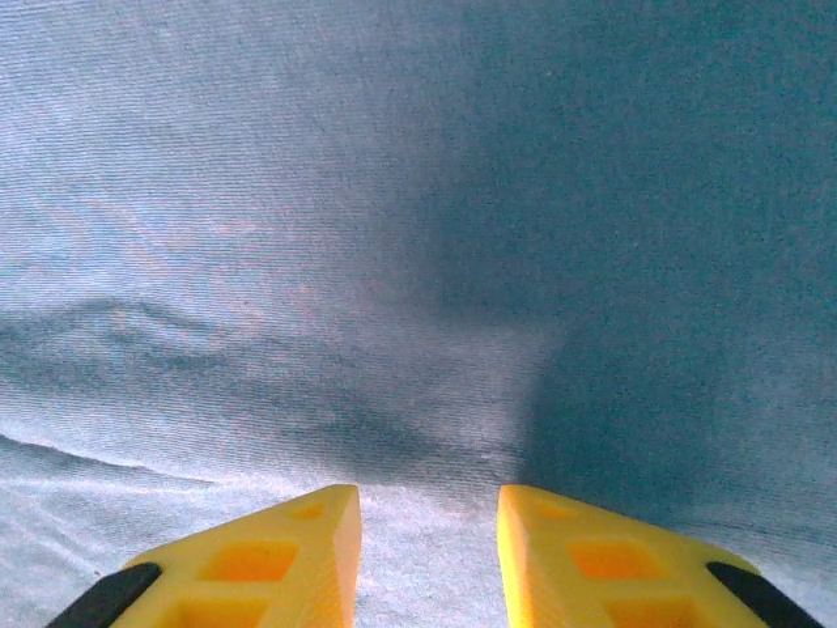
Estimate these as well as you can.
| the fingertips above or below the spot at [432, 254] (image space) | below |
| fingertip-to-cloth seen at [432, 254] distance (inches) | 1.8 |
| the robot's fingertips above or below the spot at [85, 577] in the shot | above |
